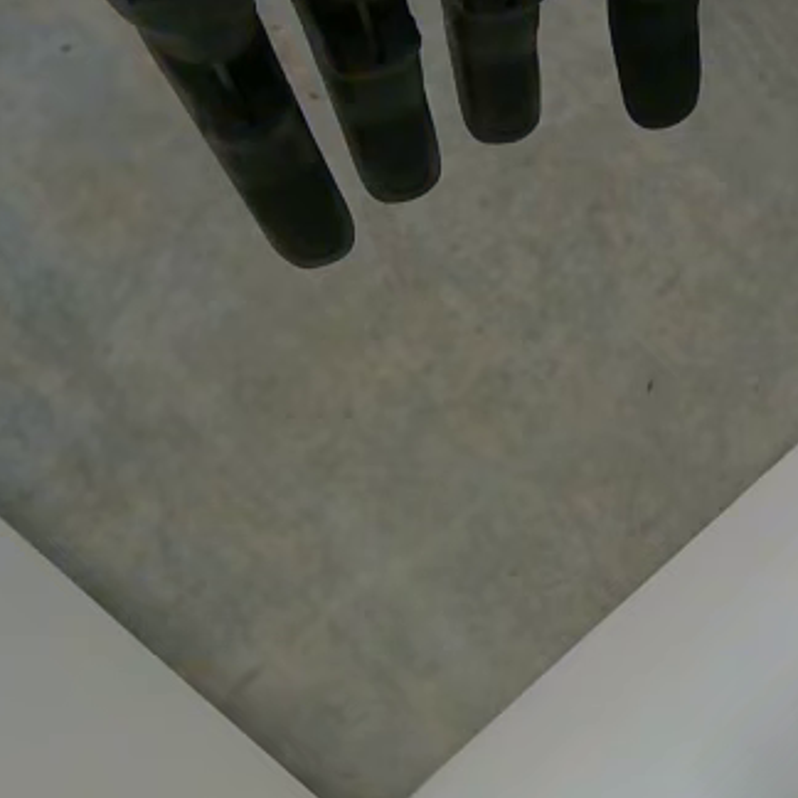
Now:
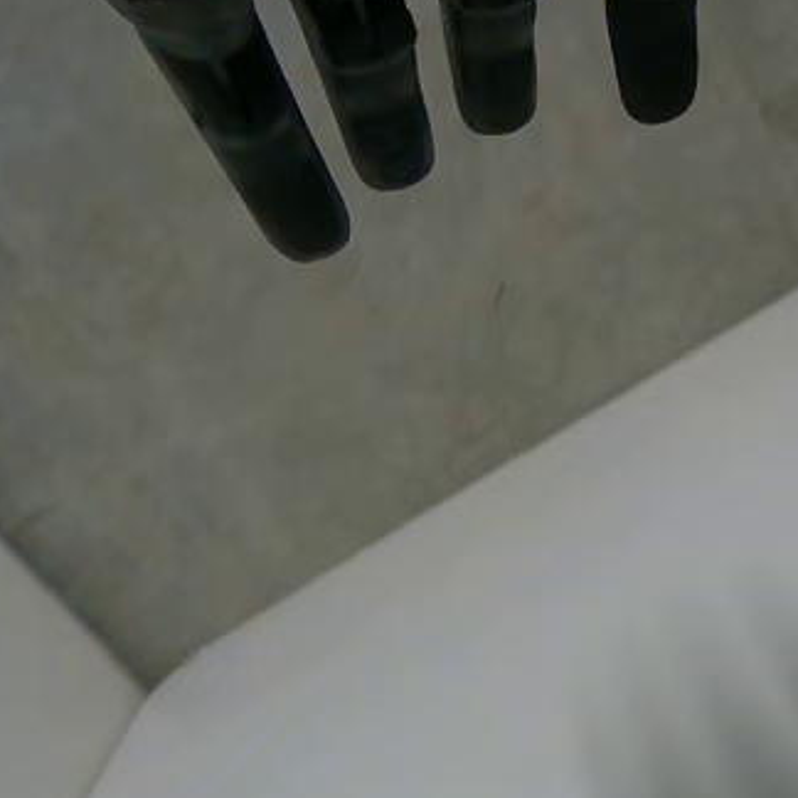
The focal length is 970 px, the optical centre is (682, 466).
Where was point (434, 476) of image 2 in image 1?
[616, 572]
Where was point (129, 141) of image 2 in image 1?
[285, 302]
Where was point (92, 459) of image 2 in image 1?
[289, 614]
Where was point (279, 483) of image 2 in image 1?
[467, 607]
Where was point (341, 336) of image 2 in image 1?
[505, 449]
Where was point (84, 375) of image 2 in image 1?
[272, 533]
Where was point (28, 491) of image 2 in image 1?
[234, 656]
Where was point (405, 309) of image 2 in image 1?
[562, 410]
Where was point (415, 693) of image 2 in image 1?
[675, 781]
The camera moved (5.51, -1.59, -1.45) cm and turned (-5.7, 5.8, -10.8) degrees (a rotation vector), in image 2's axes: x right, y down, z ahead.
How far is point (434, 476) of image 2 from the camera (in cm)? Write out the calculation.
Match in image 1: (616, 572)
Lens distortion: small
With the camera's turn undone = (616, 572) rotated by (5.7, -5.8, 10.8) degrees = (508, 453)
Disparity in x = 508 - 434 = 74 px
Pixels from centre = 508 - 682 = -174 px
Depth = (focal length * move right - pixels from centre * move ahead) / disparity = (970 * 5.51 - (-174) * (-1.45)) / 74 = (5344.7 - 252.3) / 74 = 5092.4 / 74 = 68.8 cm
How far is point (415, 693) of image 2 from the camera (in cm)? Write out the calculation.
Match in image 1: (675, 781)
Lens distortion: small
With the camera's turn undone = (675, 781) rotated by (5.7, -5.8, 10.8) degrees = (529, 664)
Disparity in x = 529 - 415 = 114 px
Pixels from centre = 529 - 682 = -153 px
Depth = (focal length * move right - pixels from centre * move ahead) / disparity = (970 * 5.51 - (-153) * (-1.45)) / 114 = (5344.7 - 221.85) / 114 = 5122.85 / 114 = 44.9 cm
